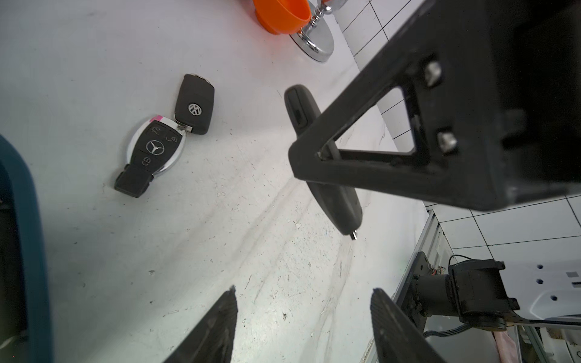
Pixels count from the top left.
[request] Quick one: tapping the black car key at [333, 195] to move it farther from the black VW fob at [194, 103]. left or right side, as seen in the image?
[reply] Left.
[request] To drag the black VW fob at [194, 103] toward the middle of the image, which side of it do you hold, right or left?
[reply] Right.
